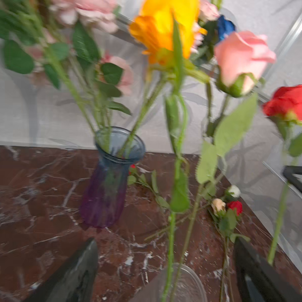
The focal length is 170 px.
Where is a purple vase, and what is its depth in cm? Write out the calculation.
Position in the image: (104, 193)
Endpoints: (101, 227), (124, 128)
Size in pixels = √((124 - 101)² + (227 - 128)²) = 102 px
Real size ≈ 22.9 cm
Depth = focal length · real size / size in pixels = 170 · 22.9 / 102 = 38.2 cm
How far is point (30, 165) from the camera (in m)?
0.468
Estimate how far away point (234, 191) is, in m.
0.694
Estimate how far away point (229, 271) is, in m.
0.471
